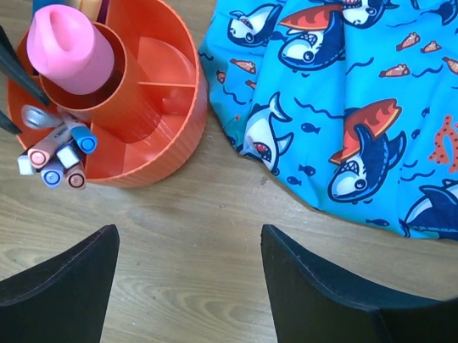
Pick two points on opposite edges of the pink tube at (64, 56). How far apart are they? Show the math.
Actual size ≈ 4.0 cm
Opposite edges: (50, 79), (89, 19)
Apparent size = √((89 - 50)² + (79 - 19)²) = 72 px
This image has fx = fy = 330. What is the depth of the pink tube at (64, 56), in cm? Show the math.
Depth = focal length · actual size / apparent size = 330 · 4.0 / 72 = 18.3 cm
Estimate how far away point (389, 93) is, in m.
0.257
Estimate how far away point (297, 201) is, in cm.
30.8
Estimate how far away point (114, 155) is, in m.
0.283
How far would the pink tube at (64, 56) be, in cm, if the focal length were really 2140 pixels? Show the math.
Depth = focal length · actual size / apparent size = 2140 · 4.0 / 72 = 118.9 cm
